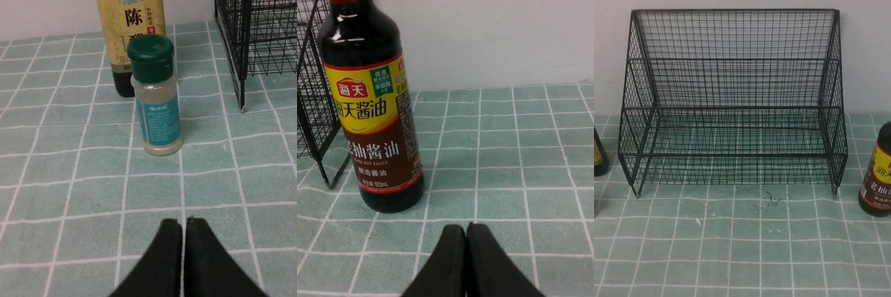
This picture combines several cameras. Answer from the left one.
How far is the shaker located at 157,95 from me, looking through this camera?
29.9 centimetres.
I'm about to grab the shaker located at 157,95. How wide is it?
3.5 centimetres.
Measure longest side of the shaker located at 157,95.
10.8 centimetres.
